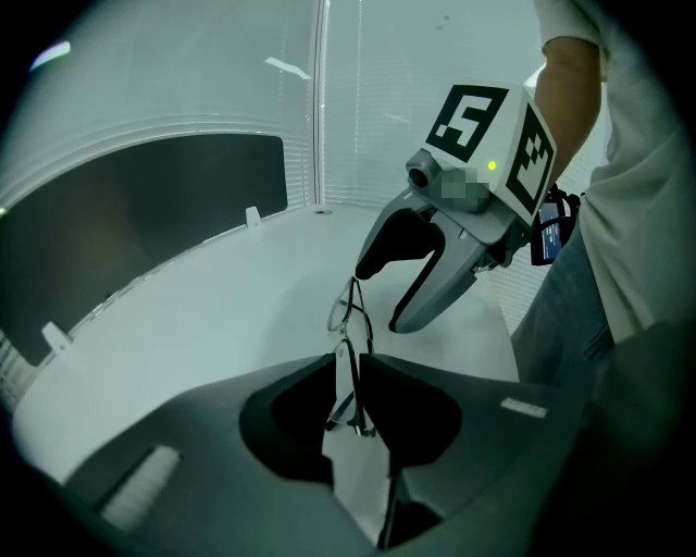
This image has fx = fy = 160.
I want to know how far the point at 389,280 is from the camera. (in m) 0.25 m
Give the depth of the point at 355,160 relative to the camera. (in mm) 569 mm
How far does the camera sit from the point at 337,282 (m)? 0.24 m
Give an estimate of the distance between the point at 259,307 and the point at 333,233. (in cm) 26 cm
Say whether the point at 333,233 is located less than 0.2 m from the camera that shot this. no
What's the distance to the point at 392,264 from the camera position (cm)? 28 cm
